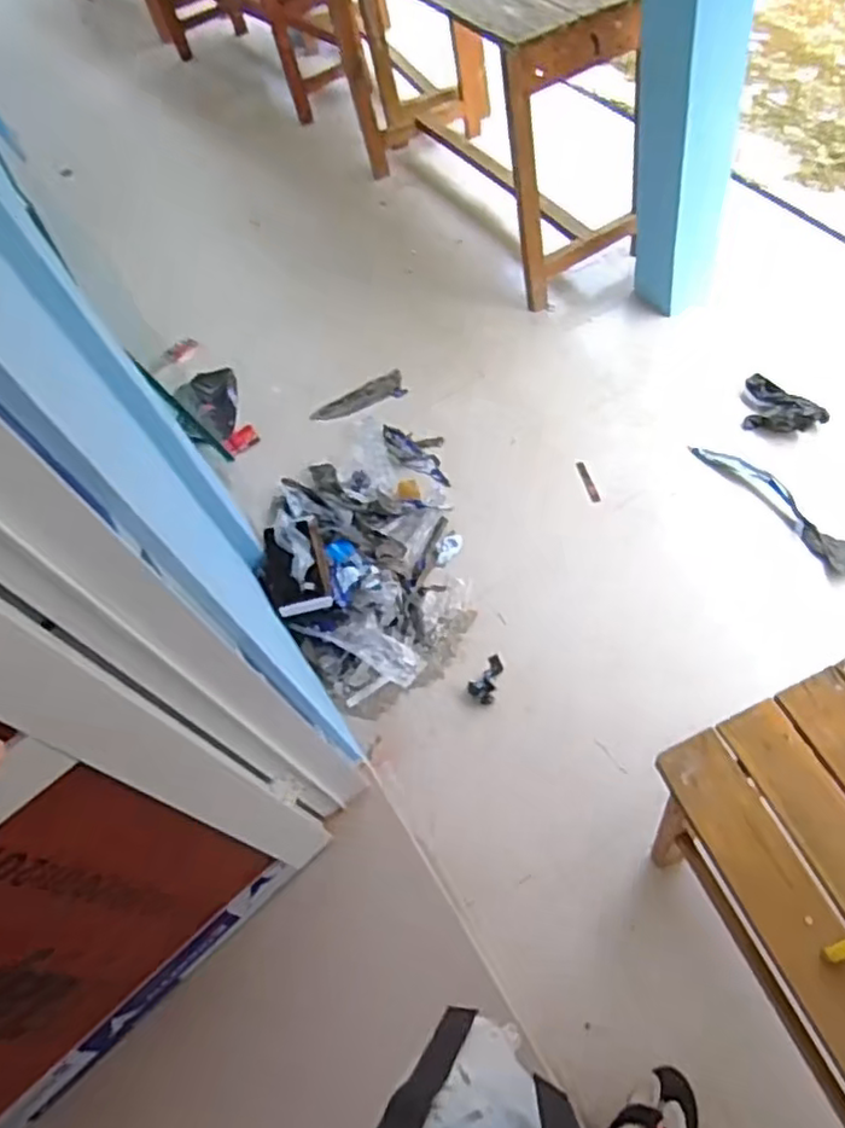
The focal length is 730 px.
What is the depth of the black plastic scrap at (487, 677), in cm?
156.7
